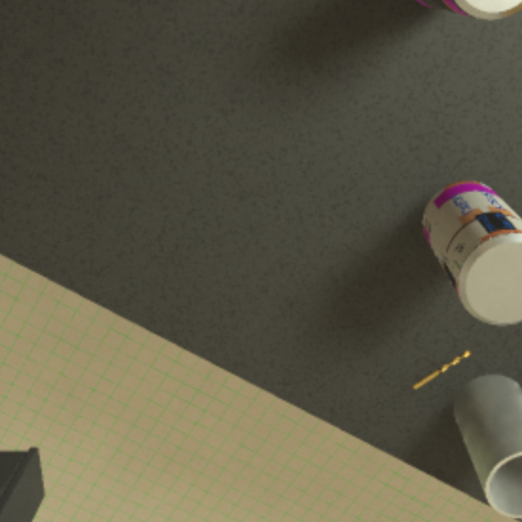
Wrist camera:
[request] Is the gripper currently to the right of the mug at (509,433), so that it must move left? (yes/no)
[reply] No.
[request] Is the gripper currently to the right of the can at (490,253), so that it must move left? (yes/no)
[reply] No.
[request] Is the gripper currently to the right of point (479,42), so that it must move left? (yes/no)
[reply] No.
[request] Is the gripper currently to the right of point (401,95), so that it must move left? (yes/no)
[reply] No.
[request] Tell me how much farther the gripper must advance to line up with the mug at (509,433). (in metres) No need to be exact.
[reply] 0.33 metres.
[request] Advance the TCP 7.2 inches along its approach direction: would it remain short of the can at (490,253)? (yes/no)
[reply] Yes.
